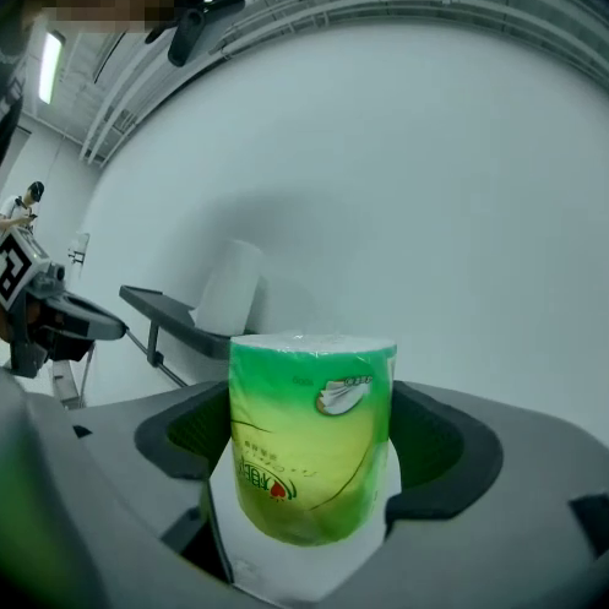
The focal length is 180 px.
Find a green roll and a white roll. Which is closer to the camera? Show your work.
Green roll: at (309, 401), depth ≈ 5.6 cm
White roll: at (222, 311), depth ≈ 18.0 cm
Comparison: 5.6 < 18.0
Closer to the camera: green roll
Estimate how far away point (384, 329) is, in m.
0.19
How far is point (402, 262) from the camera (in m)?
0.20
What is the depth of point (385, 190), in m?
0.21
